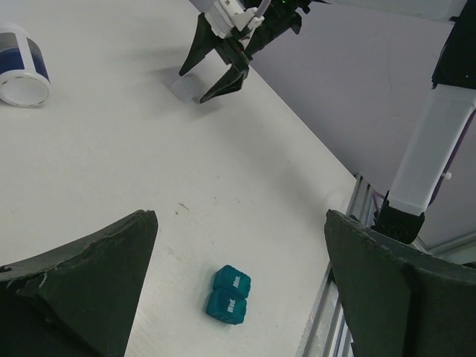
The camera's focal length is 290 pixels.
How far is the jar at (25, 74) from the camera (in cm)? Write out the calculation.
True span ≈ 8.2 cm
Edge pixels: (25, 33), (25, 107)
Apparent span = 107 - 33 = 74 px
Distance = focal length * true span / apparent span = 290 * 8.2 / 74 = 32.1 cm
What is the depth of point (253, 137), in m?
0.578
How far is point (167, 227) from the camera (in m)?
0.352
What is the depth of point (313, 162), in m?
0.671
